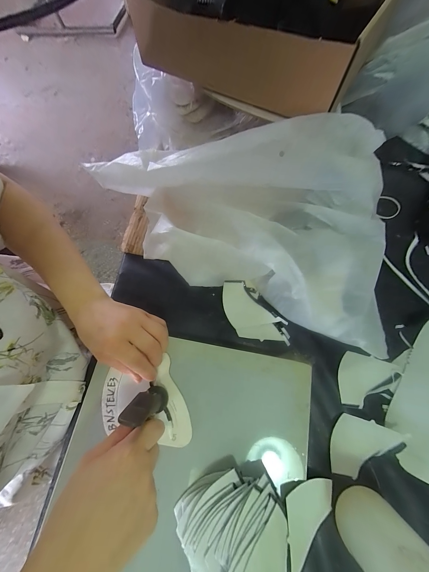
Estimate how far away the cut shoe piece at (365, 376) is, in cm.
27.5
